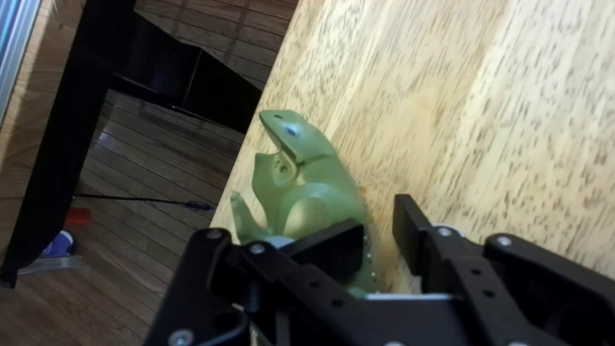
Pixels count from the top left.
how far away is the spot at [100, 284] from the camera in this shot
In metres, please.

~1.289 m

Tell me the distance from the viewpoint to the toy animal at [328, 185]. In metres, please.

~0.159 m

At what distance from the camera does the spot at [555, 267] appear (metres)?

~0.114 m

